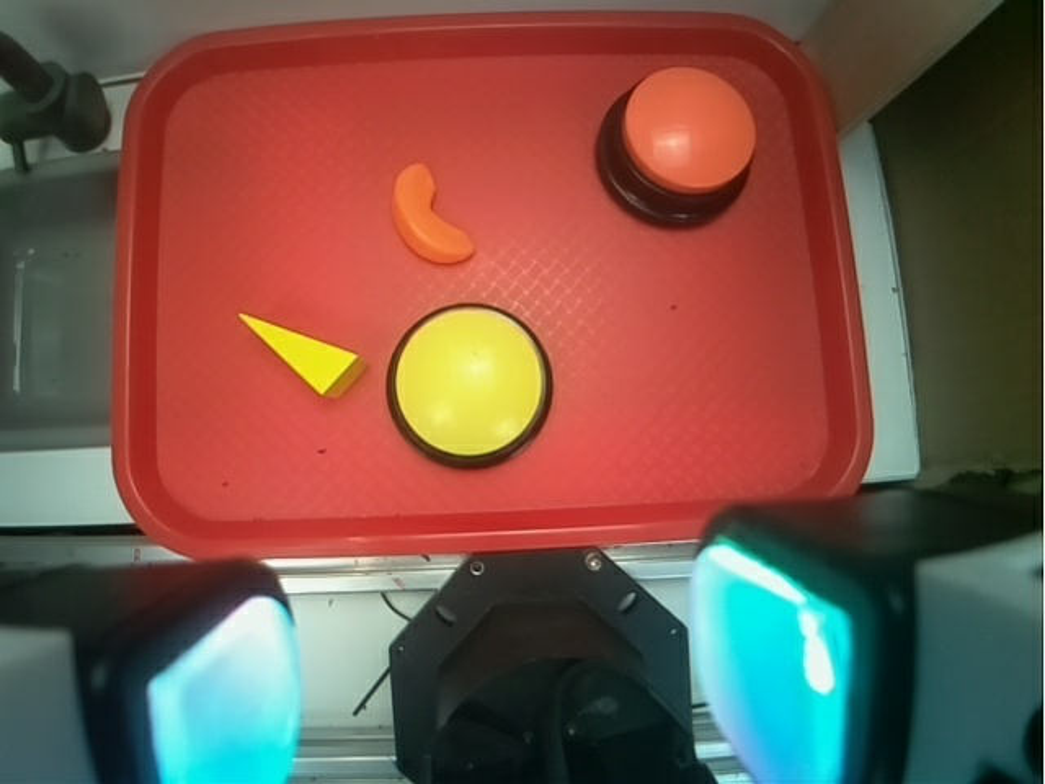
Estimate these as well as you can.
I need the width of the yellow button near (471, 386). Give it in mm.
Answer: 80
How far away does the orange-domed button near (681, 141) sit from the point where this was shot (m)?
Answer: 0.266
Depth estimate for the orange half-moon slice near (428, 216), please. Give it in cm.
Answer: 28.4
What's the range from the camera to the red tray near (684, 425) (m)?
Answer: 0.293
